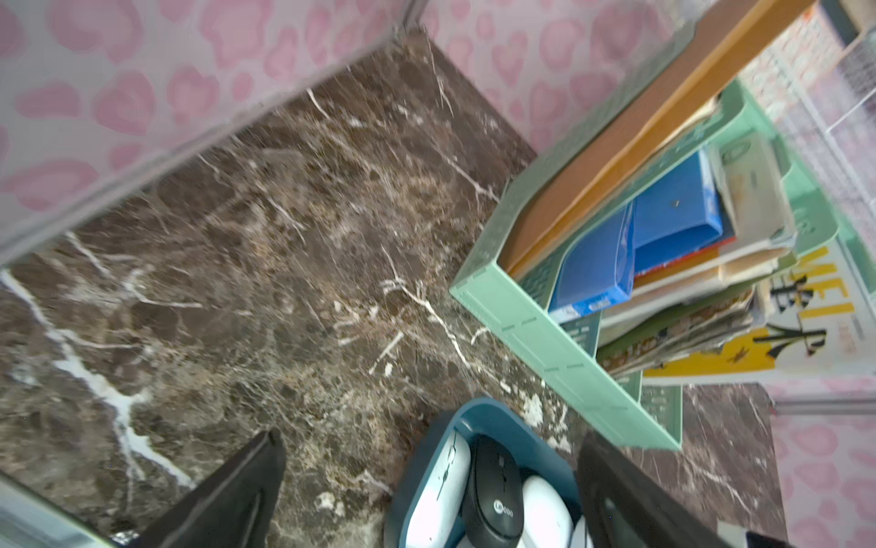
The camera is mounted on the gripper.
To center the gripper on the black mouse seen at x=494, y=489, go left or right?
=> Right.
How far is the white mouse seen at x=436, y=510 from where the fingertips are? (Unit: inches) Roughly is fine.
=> 8 in.
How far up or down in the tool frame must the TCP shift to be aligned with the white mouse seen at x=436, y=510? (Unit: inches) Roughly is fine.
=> 8 in down.
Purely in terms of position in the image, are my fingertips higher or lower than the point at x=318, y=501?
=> Higher.
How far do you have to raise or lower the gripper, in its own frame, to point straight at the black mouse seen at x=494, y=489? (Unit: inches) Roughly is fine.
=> 8 in down.
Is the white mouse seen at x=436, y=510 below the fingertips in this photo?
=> Yes.
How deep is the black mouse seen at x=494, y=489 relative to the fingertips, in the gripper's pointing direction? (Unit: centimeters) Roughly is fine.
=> 11 cm.
